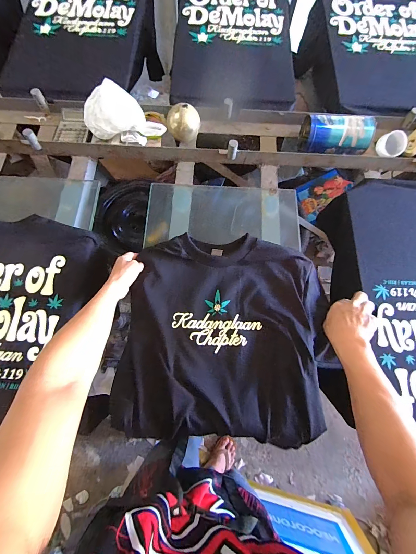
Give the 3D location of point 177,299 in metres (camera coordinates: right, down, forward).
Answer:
(-0.073, 0.053, 0.631)

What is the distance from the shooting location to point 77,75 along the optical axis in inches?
35.52

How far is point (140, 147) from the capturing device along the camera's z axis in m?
0.75

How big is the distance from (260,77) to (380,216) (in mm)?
602

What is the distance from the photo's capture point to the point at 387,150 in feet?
2.57

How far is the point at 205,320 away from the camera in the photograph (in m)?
0.62

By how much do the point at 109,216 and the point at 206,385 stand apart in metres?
0.99

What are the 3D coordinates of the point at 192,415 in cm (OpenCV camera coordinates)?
(-3.3, 29.0, 55.3)

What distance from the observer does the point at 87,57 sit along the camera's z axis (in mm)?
925

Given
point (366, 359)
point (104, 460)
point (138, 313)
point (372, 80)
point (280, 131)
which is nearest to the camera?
point (366, 359)

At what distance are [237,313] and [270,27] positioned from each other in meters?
1.08

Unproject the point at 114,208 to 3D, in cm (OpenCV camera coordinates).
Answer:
(-44.9, -33.2, 127.0)

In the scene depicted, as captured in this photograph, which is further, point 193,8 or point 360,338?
point 193,8

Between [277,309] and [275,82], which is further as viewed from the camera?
[275,82]

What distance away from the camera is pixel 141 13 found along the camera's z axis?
3.338 ft

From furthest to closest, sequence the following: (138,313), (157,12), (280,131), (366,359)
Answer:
(157,12), (280,131), (138,313), (366,359)

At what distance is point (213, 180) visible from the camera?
1312mm

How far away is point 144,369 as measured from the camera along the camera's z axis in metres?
0.57

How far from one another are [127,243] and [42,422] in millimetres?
1075

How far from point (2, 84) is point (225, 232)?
35.53 inches

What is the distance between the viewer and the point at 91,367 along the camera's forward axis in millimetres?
430

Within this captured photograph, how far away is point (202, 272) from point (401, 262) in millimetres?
516

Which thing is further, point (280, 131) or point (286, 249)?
point (280, 131)
